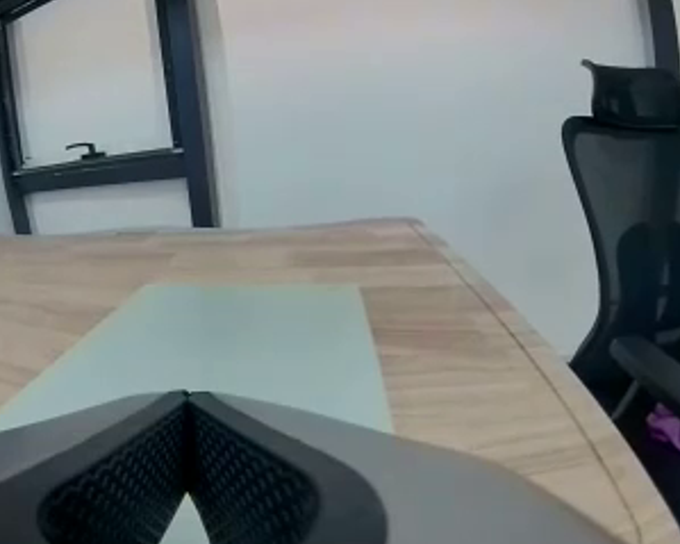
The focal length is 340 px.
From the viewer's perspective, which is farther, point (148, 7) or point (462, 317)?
point (148, 7)

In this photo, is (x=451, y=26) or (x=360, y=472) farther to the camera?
(x=451, y=26)

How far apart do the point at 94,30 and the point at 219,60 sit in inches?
18.86

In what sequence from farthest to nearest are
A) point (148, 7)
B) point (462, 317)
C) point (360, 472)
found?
1. point (148, 7)
2. point (462, 317)
3. point (360, 472)

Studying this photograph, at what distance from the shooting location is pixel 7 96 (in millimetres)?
785

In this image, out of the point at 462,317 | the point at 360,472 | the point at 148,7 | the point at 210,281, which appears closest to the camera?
the point at 360,472

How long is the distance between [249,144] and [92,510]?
41.37 inches

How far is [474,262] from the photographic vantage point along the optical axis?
115.7 cm

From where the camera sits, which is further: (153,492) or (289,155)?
(289,155)

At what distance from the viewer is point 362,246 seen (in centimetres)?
62.5

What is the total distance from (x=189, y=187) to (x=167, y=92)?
0.314 m

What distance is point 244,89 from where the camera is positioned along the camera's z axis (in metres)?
0.924

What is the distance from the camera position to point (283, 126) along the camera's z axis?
0.972 metres

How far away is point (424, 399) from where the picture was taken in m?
0.294

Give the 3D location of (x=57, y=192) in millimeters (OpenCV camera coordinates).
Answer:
(-1041, -286, 978)

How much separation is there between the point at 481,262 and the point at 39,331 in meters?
1.168

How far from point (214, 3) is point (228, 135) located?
42.5cm

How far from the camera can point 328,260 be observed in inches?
22.20

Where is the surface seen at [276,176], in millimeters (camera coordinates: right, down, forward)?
(-183, -291, 1029)

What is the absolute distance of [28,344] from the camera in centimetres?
28.8

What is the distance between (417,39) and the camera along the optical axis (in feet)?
2.964

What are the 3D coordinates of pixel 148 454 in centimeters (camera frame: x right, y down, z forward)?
(-4.8, 5.3, 8.2)

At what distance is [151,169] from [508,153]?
1105 mm
